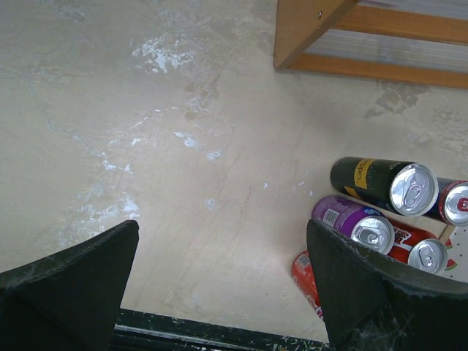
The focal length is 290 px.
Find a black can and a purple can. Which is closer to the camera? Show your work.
Black can: at (400, 186), depth ≈ 28.7 cm
Purple can: at (363, 223), depth ≈ 32.2 cm
Depths: 28.7 < 32.2
Closer: black can
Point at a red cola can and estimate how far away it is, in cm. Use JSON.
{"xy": [417, 248], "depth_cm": 33.3}
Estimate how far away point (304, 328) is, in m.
0.453
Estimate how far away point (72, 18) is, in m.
0.358
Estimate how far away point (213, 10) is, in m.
0.380
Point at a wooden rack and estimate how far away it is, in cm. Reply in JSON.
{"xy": [303, 20], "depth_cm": 28.7}
